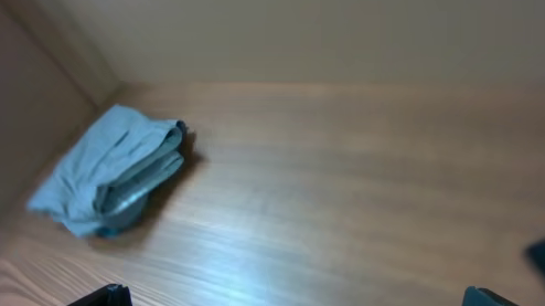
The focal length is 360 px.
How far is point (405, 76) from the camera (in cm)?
67.1
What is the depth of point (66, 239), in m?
0.696
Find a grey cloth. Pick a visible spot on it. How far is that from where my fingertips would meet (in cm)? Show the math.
Where the fingertips would meet: pixel (295, 304), depth ≈ 9.5 cm
Grey cloth: pixel (125, 157), depth ≈ 67.0 cm
Ahead = object depth - fingertip depth = 67.0 - 9.5 = 57.5 cm
Right of the fingertips ≈ -32.2 cm
Down from the fingertips ≈ -6.3 cm
Straight-line distance = √(ahead² + right² + down²) = √(57.5² + (-32.2)² + (-6.3)²) = 66.2 cm
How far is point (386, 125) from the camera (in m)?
0.634
